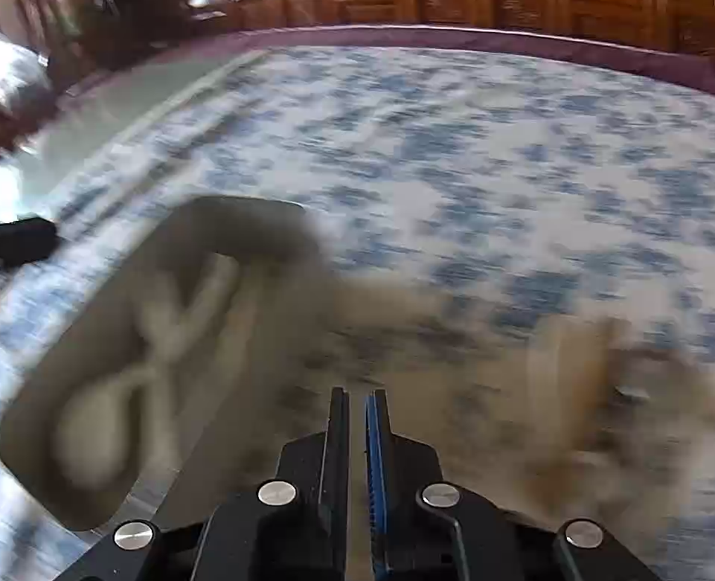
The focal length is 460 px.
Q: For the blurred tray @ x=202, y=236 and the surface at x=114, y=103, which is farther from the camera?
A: The surface at x=114, y=103 is deeper.
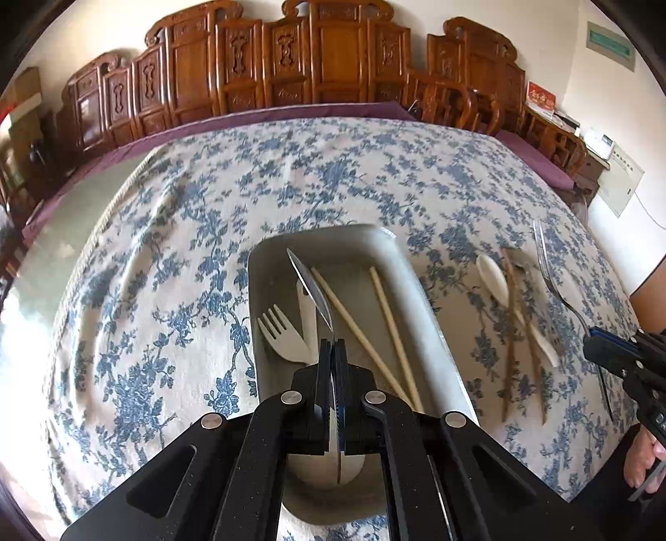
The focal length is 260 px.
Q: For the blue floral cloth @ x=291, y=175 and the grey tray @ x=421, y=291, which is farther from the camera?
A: The blue floral cloth is deeper.
